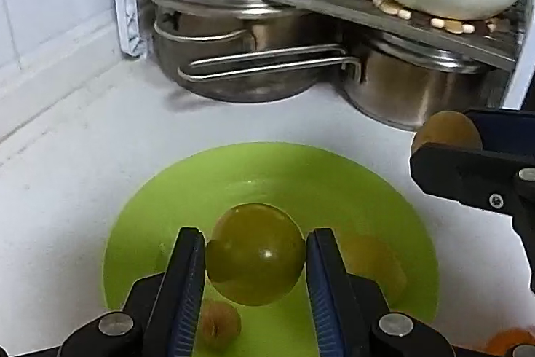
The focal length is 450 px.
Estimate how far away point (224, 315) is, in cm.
23.6
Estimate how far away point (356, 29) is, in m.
0.406
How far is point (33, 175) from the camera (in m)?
0.354
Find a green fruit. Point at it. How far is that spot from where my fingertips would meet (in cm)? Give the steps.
Where the fingertips would meet: at (253, 243), depth ≈ 13.1 cm
Green fruit: at (253, 258), depth ≈ 11.6 cm
Ahead = object depth - fingertip depth = 11.6 - 13.1 = -1.5 cm
Right of the fingertips ≈ 0.0 cm
Down from the fingertips ≈ 0.0 cm
Total distance = sqrt(ahead^2 + right^2 + down^2) = sqrt((-1.5)^2 + 0.0^2 + 0.0^2) = 1.5 cm
